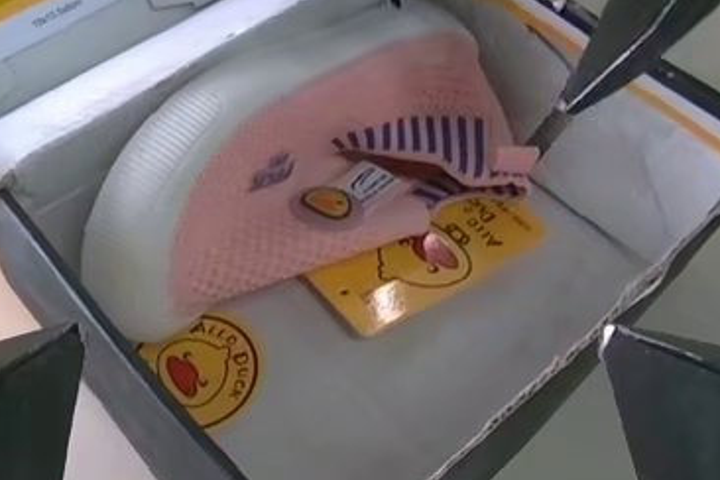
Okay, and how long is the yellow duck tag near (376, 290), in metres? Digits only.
0.079
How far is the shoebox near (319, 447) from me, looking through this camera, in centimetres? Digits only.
23.6
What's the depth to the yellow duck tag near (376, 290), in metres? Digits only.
0.256
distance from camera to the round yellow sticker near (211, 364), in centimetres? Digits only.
24.9
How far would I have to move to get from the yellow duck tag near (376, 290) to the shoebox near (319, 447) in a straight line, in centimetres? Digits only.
5.6
